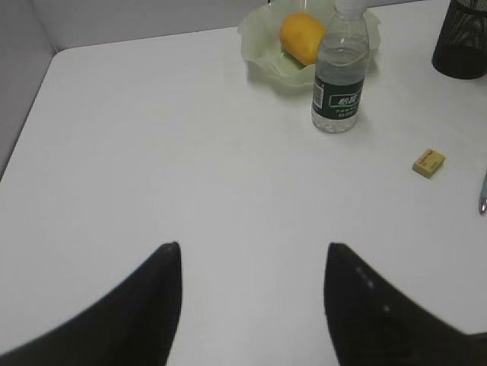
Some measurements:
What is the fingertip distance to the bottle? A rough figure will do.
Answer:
Looks like 35 cm.
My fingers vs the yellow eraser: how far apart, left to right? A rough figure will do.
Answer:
21 cm right or so.
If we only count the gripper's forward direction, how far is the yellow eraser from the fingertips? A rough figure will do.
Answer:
Still 31 cm.
